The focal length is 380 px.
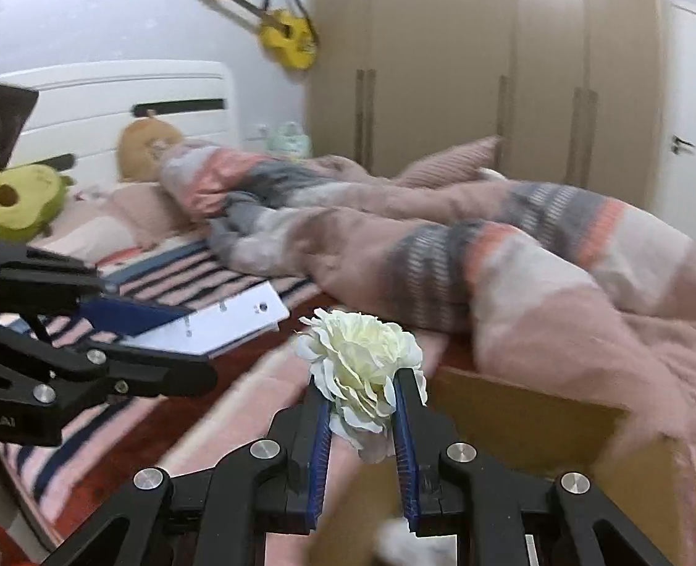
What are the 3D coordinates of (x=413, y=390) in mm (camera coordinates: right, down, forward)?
(19, 31, 106)

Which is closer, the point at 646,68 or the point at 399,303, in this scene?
the point at 399,303

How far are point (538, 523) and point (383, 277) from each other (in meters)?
0.543

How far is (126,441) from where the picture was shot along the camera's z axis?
0.372 meters

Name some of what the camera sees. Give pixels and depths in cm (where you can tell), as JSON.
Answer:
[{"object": "wardrobe", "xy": [481, 65], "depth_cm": 172.6}, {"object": "cream fabric flower", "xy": [360, 356], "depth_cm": 11.8}, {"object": "avocado plush", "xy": [24, 207]}, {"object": "box", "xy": [518, 418], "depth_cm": 22.1}]

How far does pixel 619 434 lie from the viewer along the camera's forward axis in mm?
186

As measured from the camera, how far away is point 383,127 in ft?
7.049

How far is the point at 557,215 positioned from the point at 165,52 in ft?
5.500

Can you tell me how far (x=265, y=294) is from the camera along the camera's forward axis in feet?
0.537

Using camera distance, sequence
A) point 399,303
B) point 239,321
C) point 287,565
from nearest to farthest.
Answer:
point 239,321
point 287,565
point 399,303

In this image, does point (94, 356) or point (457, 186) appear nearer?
point (94, 356)

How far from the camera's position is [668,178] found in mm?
1760

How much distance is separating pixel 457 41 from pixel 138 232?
6.064ft

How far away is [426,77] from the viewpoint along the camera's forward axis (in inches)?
74.74

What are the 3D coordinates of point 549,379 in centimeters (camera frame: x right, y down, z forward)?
(20.2, 9.7, 33.6)

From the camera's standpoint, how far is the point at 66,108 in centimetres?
93.9

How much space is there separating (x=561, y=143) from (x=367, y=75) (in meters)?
1.195

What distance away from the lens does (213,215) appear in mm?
940
